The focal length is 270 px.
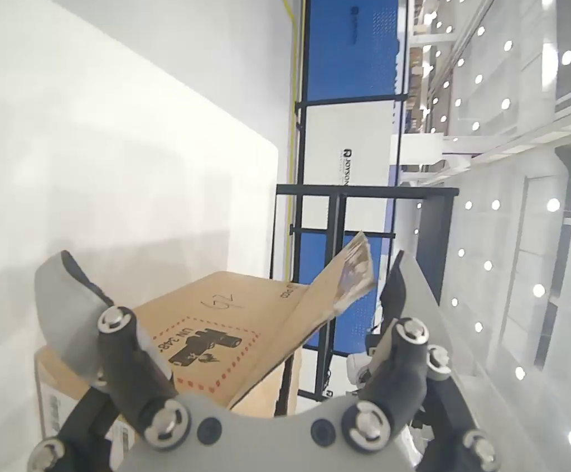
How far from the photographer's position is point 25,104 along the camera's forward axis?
0.163 meters

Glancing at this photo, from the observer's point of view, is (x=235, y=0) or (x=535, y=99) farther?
(x=535, y=99)

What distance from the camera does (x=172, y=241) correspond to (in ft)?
1.097

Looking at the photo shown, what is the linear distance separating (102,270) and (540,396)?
6229mm

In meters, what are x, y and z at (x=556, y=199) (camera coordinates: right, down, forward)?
(4.367, -0.587, 4.280)

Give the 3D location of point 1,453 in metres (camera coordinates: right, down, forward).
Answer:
(-0.202, 0.156, 0.152)

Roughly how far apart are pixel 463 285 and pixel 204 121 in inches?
275.97

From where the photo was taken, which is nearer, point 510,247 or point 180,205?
point 180,205

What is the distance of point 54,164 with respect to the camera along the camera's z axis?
185 millimetres

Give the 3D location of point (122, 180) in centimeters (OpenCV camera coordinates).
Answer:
(-15.8, -5.4, 24.8)

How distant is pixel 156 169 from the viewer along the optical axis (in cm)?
29.3

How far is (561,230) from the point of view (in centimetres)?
415.3

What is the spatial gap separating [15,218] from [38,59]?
0.113m

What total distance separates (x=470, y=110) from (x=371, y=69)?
10.823 ft

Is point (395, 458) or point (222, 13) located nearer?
point (395, 458)

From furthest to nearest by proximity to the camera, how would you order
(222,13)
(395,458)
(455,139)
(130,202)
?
(455,139), (222,13), (130,202), (395,458)

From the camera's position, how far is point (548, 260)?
4.321 meters

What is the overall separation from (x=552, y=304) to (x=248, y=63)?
554.5 centimetres

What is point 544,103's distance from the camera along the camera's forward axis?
386.9 centimetres

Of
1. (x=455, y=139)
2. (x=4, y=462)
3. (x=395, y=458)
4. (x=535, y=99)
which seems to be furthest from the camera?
(x=455, y=139)

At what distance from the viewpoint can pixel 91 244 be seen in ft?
0.724

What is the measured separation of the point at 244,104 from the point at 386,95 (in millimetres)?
1635

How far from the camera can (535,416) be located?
404.4 cm
